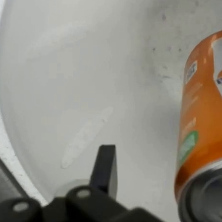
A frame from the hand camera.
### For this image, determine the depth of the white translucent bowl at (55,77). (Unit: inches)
6.4 inches

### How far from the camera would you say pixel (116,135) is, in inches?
8.3 inches

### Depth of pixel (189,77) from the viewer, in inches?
6.8 inches

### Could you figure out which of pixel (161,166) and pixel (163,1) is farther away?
pixel (161,166)

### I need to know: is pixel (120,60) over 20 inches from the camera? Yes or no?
no

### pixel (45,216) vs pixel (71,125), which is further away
pixel (71,125)

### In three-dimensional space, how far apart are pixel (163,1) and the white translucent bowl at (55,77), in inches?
2.9 inches

